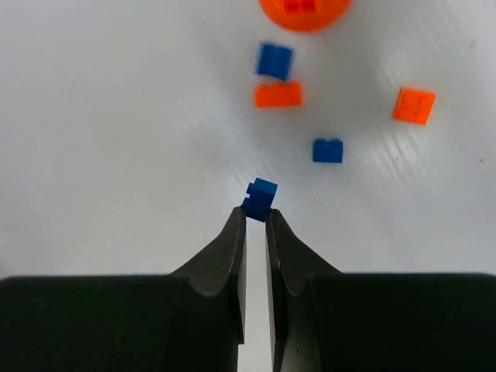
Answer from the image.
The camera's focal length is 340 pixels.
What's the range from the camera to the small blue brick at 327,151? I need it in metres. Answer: Looks like 0.177 m.
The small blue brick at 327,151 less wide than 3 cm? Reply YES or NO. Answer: YES
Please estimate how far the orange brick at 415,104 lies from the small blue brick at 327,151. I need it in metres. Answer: Approximately 0.048 m.
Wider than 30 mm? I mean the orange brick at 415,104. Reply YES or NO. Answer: NO
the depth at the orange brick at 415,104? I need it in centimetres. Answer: The orange brick at 415,104 sits about 16.3 cm away.
